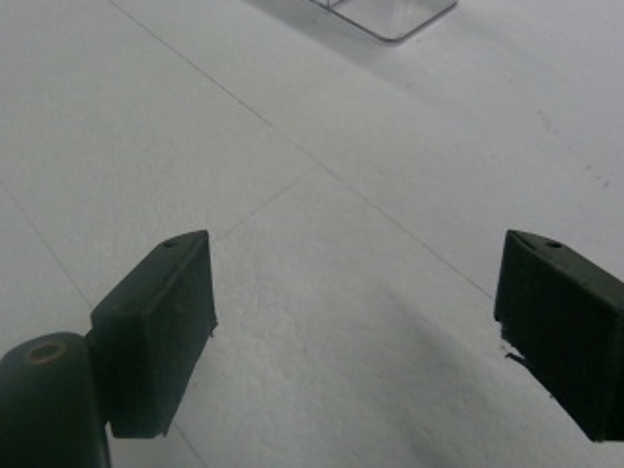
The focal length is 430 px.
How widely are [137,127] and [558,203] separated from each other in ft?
0.55

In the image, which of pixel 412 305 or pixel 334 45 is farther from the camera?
pixel 334 45

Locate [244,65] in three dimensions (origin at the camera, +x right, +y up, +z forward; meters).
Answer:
(-0.031, 0.078, 0.196)

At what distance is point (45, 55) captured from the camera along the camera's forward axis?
20.0 centimetres

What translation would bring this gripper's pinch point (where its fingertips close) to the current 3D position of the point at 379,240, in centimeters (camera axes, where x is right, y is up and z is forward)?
(1.3, 0.4, 3.3)

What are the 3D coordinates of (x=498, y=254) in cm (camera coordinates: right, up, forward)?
(6.3, -0.7, 14.2)

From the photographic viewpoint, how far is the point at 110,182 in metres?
0.16

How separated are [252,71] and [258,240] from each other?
0.298ft

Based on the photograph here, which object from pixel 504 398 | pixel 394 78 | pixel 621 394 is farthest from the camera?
pixel 394 78

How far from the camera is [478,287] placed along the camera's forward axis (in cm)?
13.6

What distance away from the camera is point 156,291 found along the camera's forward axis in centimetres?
7.2

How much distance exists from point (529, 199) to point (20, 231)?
0.18 meters

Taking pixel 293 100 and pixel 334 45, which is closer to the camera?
pixel 293 100

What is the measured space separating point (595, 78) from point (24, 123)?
0.823ft

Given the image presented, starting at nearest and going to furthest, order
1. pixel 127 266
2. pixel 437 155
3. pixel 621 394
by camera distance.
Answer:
pixel 621 394, pixel 127 266, pixel 437 155

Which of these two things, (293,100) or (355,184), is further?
(293,100)

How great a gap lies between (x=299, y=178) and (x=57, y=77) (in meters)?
0.13

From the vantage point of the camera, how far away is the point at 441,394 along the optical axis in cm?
11.9

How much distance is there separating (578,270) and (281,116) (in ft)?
0.43

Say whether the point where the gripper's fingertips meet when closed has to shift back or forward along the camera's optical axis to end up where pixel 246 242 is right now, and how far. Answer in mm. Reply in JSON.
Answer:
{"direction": "forward", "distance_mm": 33}

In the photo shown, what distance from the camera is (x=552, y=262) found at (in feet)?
0.26

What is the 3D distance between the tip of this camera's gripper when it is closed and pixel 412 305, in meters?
0.03

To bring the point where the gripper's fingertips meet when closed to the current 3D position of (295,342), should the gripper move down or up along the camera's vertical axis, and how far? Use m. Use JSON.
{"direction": "down", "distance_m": 0.026}

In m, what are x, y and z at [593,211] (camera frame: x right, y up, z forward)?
(0.102, 0.008, 0.151)

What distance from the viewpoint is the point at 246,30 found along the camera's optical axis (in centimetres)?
21.0

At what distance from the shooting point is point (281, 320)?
0.13 m

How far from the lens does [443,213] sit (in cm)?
15.1
